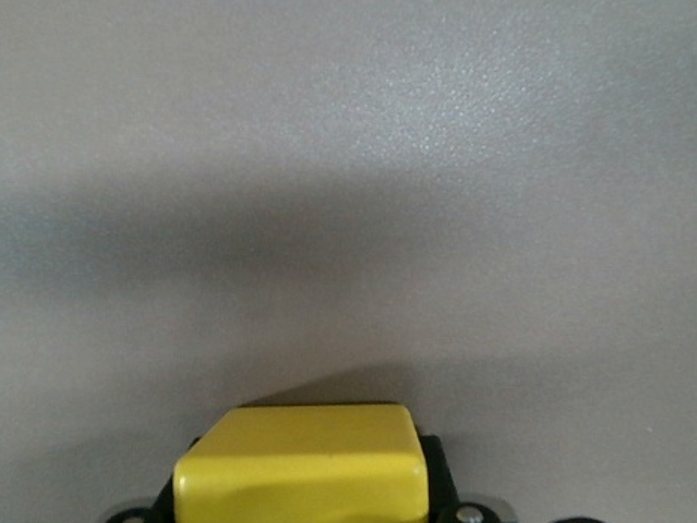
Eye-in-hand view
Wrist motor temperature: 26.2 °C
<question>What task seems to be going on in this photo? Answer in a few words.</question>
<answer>Unclear, no task is visible</answer>
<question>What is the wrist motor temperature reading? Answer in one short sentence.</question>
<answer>The wrist motor temperature is 26.2 °C.</answer>
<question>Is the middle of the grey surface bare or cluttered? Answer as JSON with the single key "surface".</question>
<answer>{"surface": "bare"}</answer>
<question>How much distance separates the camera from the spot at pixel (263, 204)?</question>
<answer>15.0 centimetres</answer>
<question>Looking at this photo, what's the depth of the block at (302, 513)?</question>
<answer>11.3 centimetres</answer>
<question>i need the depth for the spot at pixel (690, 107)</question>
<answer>14.7 centimetres</answer>
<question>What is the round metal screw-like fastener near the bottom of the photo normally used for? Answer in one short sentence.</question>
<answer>It is normally used to hold parts together.</answer>
